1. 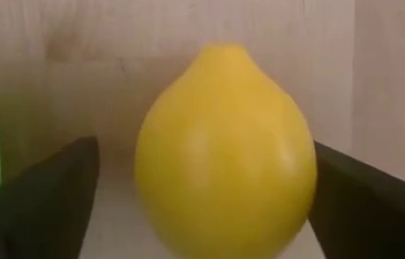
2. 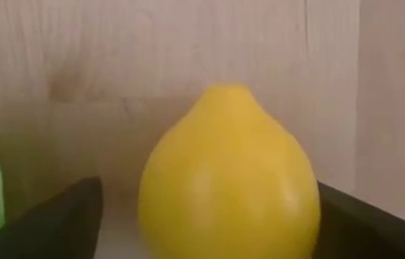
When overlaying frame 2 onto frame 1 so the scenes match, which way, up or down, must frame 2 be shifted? Up
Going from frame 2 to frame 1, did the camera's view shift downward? Yes
